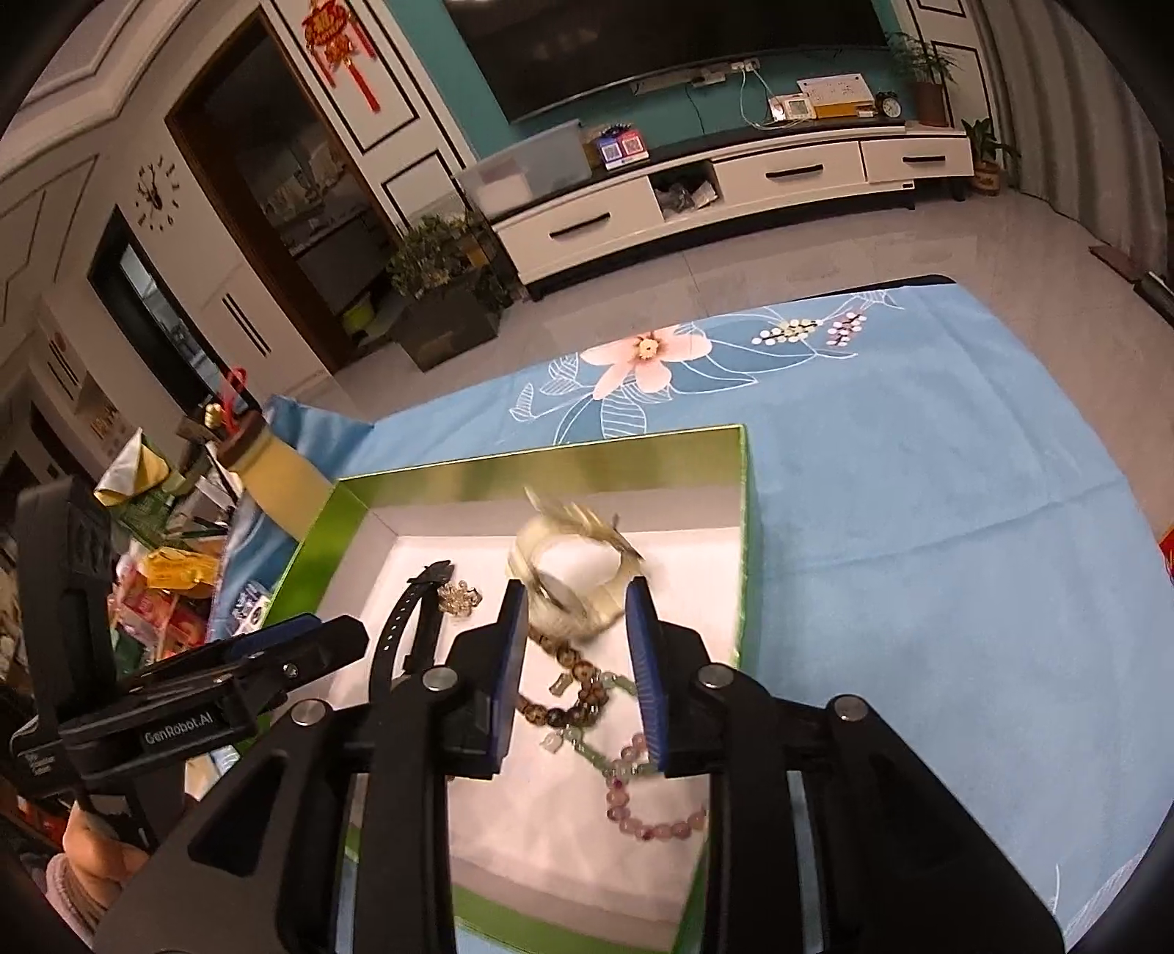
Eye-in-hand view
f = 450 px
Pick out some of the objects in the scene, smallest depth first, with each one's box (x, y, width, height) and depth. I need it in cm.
pink bead bracelet: [605, 733, 102, 109]; 15.7 cm
brown bead bracelet: [516, 630, 93, 99]; 19.3 cm
green box: [267, 426, 491, 528]; 20.4 cm
black wristwatch: [368, 560, 86, 130]; 25.8 cm
yellow bottle: [217, 411, 115, 131]; 35.4 cm
clear plastic storage box: [458, 120, 133, 96]; 132.5 cm
white tv cabinet: [492, 121, 481, 176]; 145.0 cm
green potted plant: [387, 213, 124, 158]; 171.2 cm

